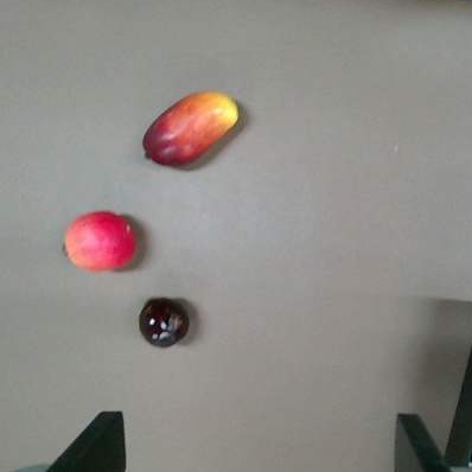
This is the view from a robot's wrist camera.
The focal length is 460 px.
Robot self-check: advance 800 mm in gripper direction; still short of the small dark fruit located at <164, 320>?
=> no
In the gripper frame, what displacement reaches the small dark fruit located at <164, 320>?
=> left 13.8 cm, down 3.9 cm, forward 37.8 cm
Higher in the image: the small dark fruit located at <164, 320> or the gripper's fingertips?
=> the small dark fruit located at <164, 320>
